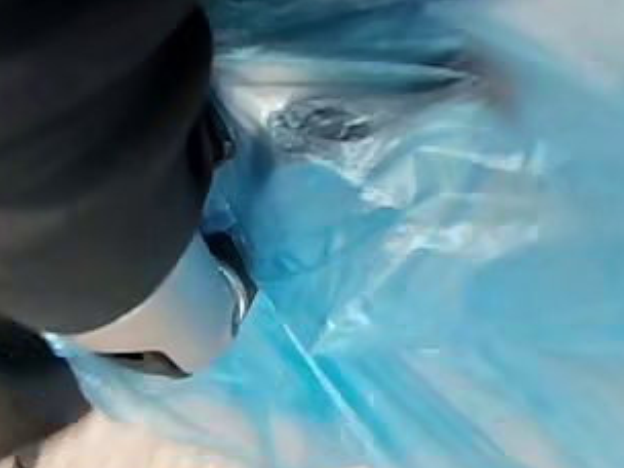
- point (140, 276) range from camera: 7.7 cm
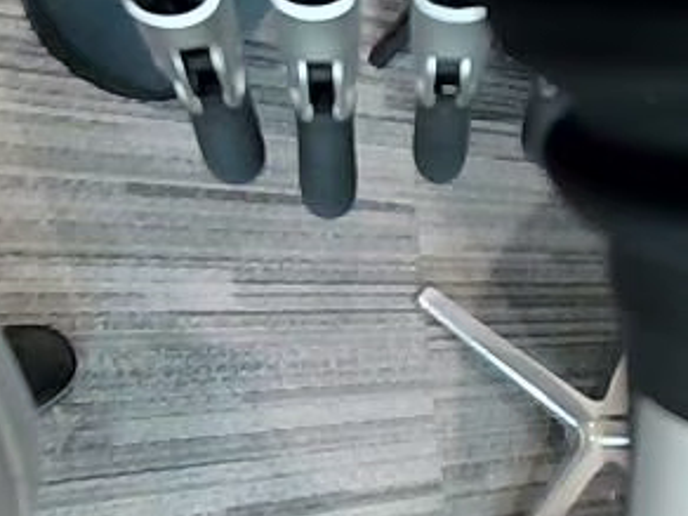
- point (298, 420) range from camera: 60.2 cm
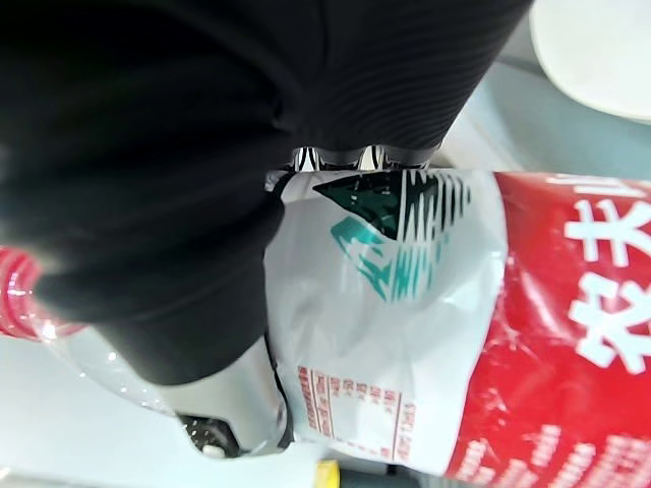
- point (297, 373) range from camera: 7.5 cm
